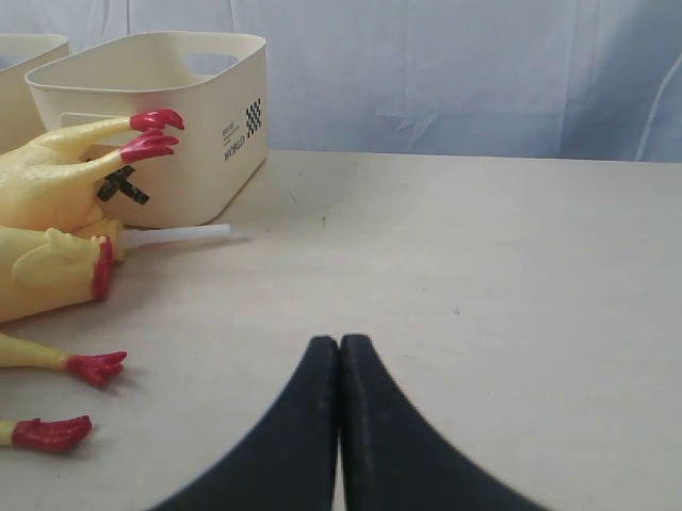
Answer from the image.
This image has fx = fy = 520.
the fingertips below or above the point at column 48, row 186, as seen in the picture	below
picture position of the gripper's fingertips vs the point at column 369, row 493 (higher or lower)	higher
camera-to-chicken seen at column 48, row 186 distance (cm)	41.2
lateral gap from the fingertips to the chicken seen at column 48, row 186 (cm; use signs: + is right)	-22.2
